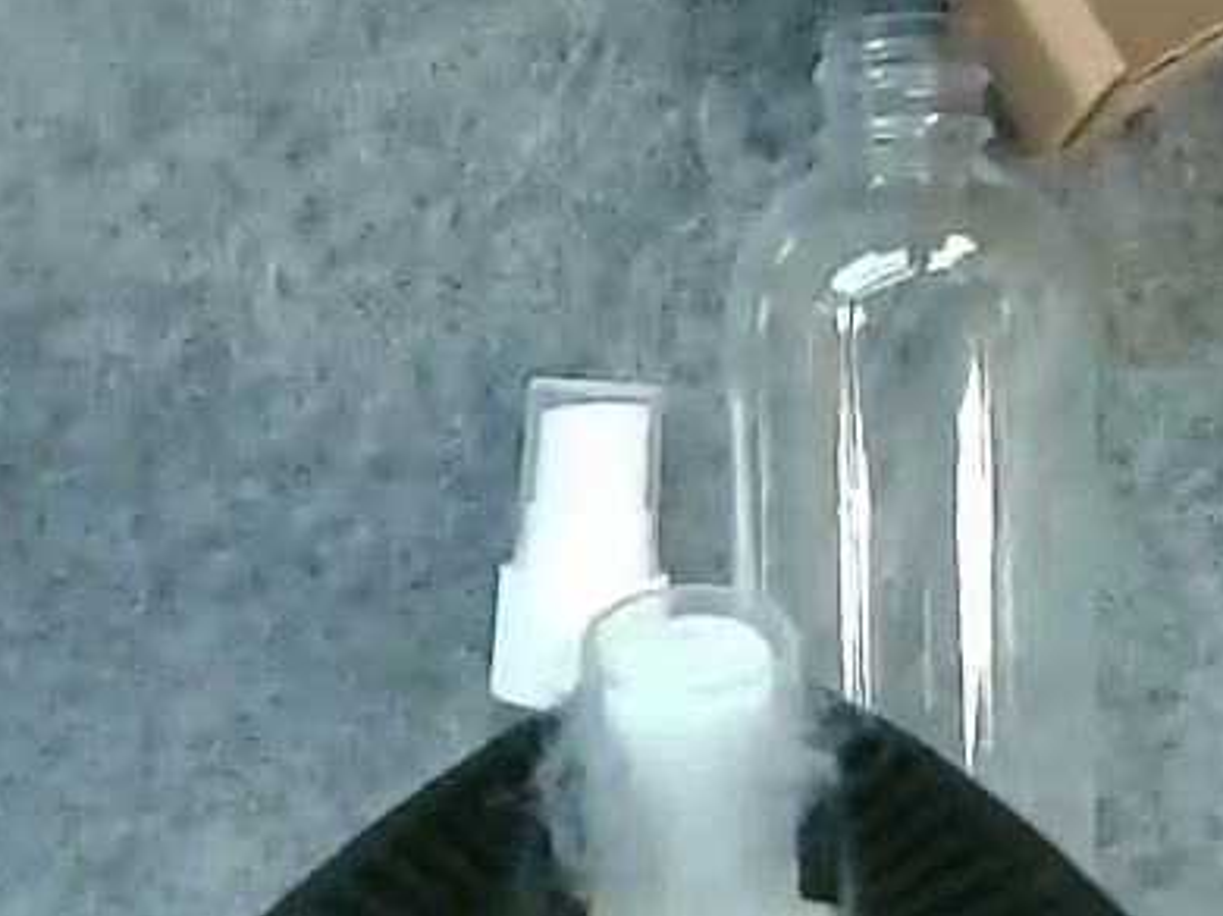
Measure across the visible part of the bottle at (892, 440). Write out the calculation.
Real span: about 4.6 cm
Edge pixels: (731, 439), (1091, 442)
Span in the image = sqrt((1091 - 731)^2 + (442 - 439)^2) = 360 px
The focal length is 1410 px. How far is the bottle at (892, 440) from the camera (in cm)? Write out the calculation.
Distance = focal length * real span / span in the image = 1410 * 4.6 / 360 = 18.0 cm
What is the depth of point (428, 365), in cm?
18.9
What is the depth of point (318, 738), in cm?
20.0
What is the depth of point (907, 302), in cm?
18.0
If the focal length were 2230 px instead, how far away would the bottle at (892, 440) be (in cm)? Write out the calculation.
Distance = focal length * real span / span in the image = 2230 * 4.6 / 360 = 28.5 cm
